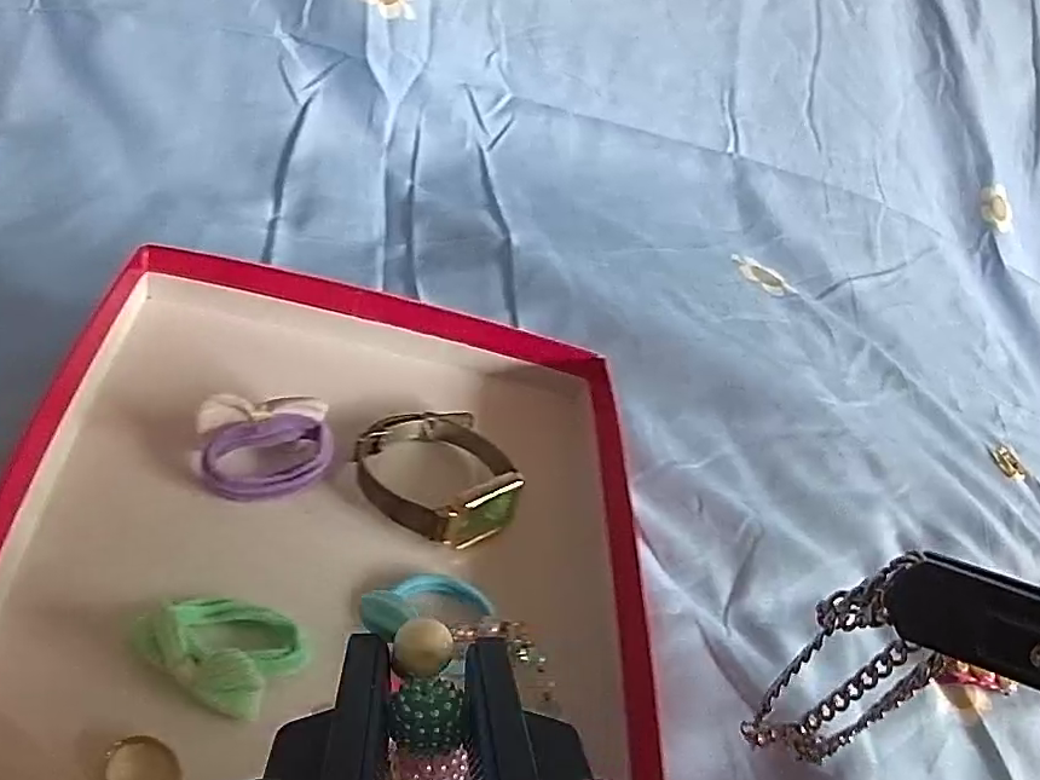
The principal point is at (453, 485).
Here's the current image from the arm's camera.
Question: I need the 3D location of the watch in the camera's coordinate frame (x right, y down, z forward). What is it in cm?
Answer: (2.1, 1.4, 26.3)

